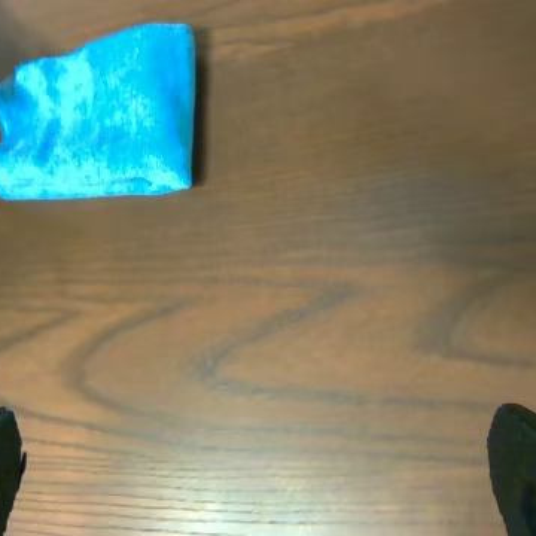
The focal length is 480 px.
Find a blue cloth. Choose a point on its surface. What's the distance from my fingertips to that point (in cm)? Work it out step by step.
Where the fingertips would meet: at (246, 443), depth ≈ 9.5 cm
Blue cloth: at (94, 106), depth ≈ 33.6 cm
Ahead = object depth - fingertip depth = 33.6 - 9.5 = 24.1 cm
Right of the fingertips ≈ -10.7 cm
Down from the fingertips ≈ -14.6 cm
Total distance = √(ahead² + right² + down²) = √(24.1² + (-10.7)² + (-14.6)²) = 30.1 cm
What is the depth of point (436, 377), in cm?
25.8
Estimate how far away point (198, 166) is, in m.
0.34
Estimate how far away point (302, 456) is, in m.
0.27
